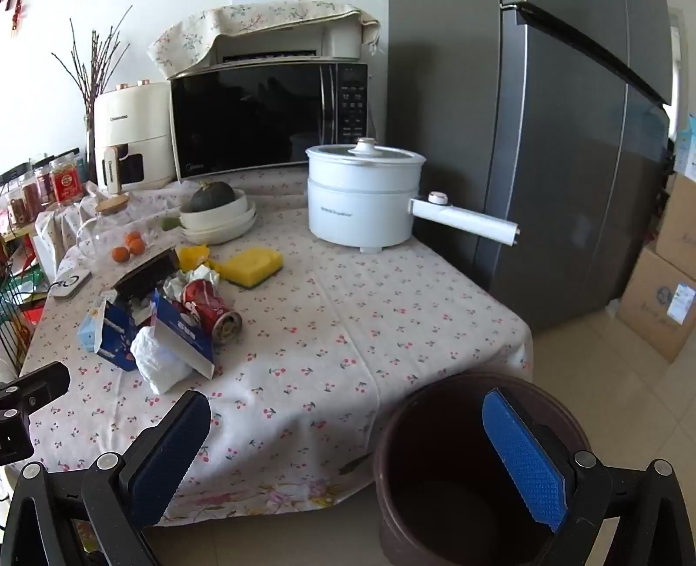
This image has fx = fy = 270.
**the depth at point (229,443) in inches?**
9.7in

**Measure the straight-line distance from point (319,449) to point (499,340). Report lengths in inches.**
10.5in

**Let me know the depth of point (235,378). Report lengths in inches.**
12.0in

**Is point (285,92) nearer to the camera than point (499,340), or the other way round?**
point (499,340)

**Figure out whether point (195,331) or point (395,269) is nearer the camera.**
point (195,331)

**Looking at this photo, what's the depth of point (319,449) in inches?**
11.6in

